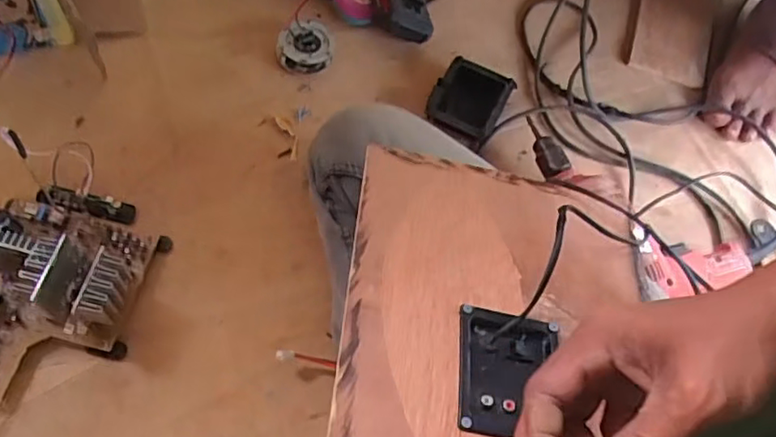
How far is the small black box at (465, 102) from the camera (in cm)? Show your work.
Edges: (486, 67), (448, 133)
True span ≈ 9.3 cm
Span in pixels = sqrt((486 - 448)^2 + (133 - 67)^2) = 76 px
Focal length ≈ 600 px
Distance = focal length * true span / span in pixels = 600 * 9.3 / 76 = 73.4 cm
